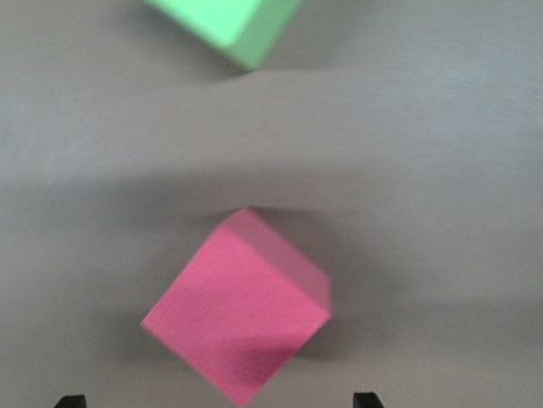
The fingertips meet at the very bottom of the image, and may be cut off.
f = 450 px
The gripper's vertical error to the pink block located at [250, 298], expressed in its own frame, is 1.2 inches up.
Horizontally, the pink block located at [250, 298] is offset from the gripper to the right.
In the gripper's forward direction, the gap from the tips to the pink block located at [250, 298] measures 1.2 inches.
